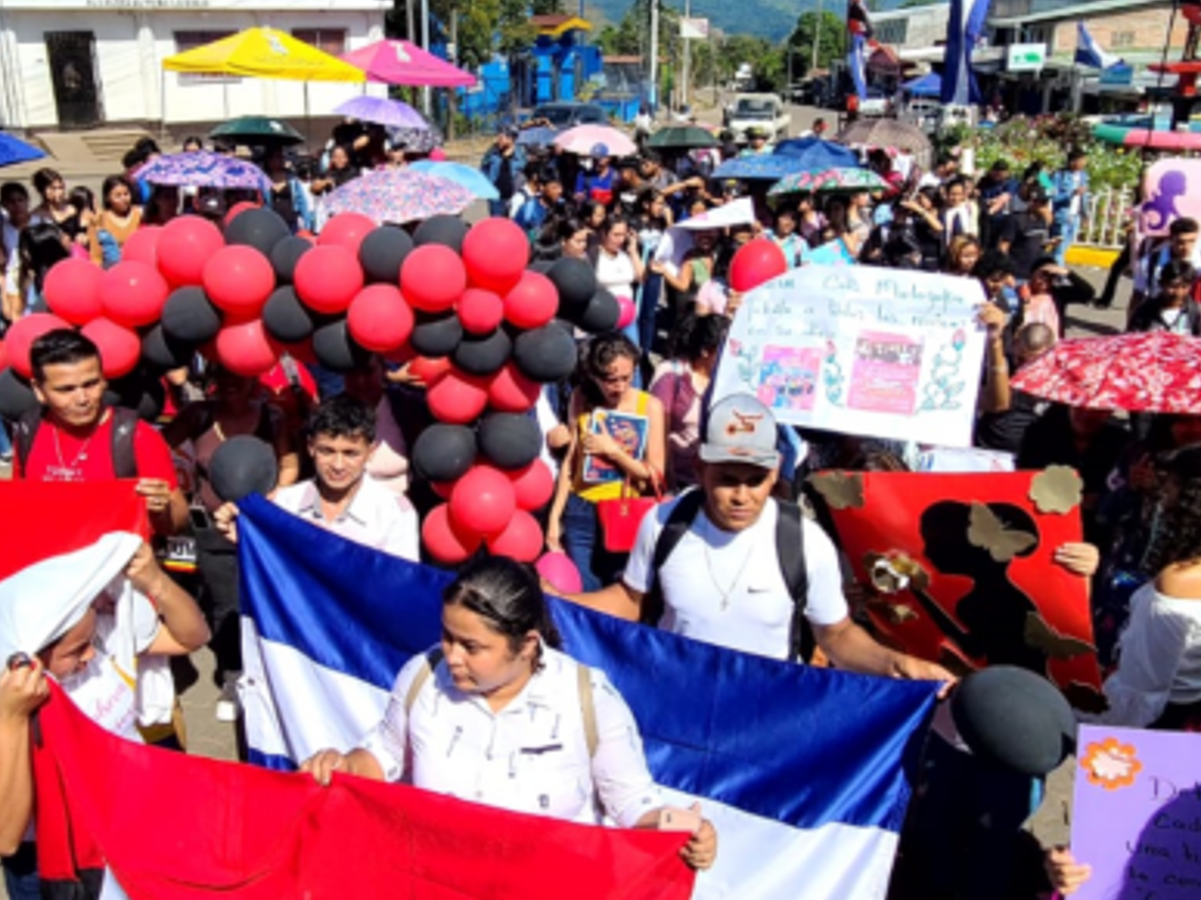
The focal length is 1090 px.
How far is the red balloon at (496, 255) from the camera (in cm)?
386.5
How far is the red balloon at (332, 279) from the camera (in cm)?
394.7
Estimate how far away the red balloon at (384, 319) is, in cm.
386.7
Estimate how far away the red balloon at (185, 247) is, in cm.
418.4
